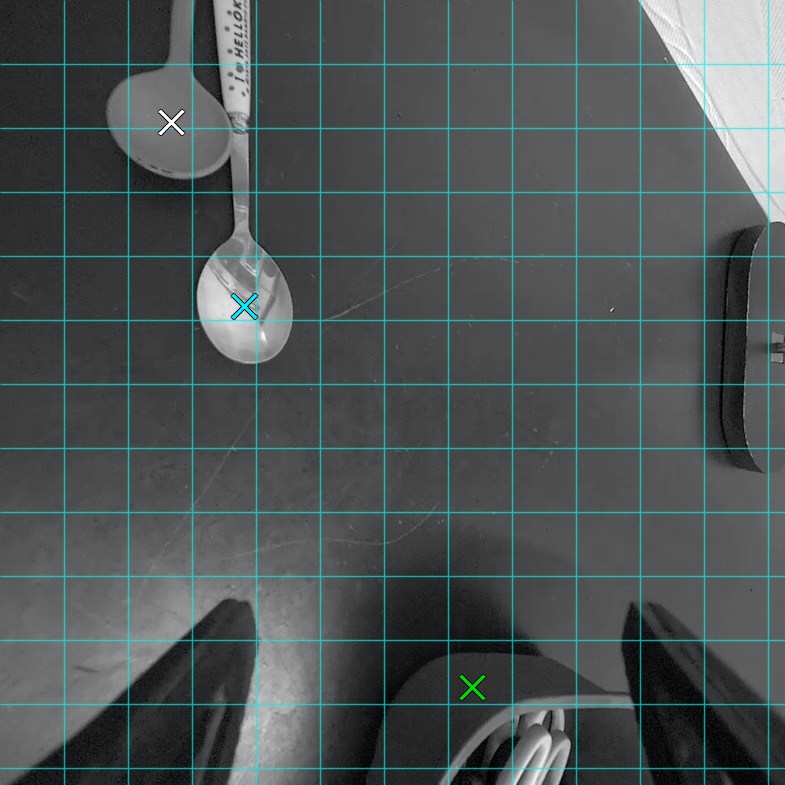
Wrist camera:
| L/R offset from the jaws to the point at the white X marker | 10.3 cm left |
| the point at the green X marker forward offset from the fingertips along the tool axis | 6.0 cm |
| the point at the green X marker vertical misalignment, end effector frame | 12.2 cm down |
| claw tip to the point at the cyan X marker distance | 13.5 cm |
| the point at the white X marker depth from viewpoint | 16.7 cm |
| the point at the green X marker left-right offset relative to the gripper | 1.4 cm right |
